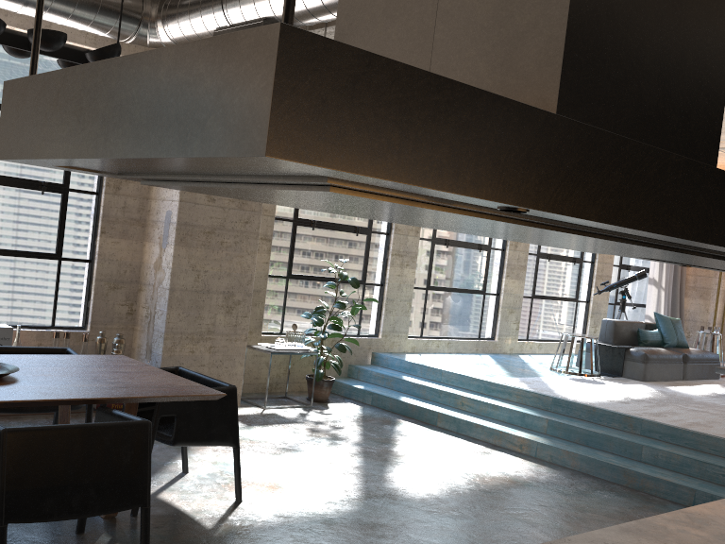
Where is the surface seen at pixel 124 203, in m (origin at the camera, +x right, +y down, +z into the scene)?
(-2.22, -0.64, 7.78)

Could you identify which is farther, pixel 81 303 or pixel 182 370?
pixel 81 303

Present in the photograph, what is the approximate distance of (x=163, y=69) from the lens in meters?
0.68

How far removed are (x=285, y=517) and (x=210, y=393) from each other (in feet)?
3.15

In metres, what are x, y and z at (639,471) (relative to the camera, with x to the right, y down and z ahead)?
(2.21, 1.60, 6.72)

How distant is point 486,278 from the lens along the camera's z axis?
11.5 m

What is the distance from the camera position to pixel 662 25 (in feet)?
3.36

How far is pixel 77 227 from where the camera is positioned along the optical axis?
7576 mm

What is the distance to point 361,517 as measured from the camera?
5207 millimetres

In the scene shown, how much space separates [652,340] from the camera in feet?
36.5

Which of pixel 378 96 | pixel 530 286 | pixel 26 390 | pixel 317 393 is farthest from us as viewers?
pixel 530 286

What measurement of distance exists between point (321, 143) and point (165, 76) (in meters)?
0.17

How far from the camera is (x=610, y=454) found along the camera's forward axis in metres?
7.24

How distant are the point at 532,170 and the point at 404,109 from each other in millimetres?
170

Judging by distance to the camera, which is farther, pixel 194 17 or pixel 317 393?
pixel 317 393

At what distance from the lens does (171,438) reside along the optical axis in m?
4.88

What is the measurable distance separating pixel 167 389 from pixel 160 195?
138 inches

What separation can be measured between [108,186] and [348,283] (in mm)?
3205

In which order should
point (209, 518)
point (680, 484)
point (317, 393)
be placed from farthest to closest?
point (317, 393) → point (680, 484) → point (209, 518)

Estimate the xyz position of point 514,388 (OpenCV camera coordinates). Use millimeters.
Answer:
(1538, 1184, 8516)

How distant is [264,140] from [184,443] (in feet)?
15.0

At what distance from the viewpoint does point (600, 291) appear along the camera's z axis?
12677mm

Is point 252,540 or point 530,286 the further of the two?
point 530,286
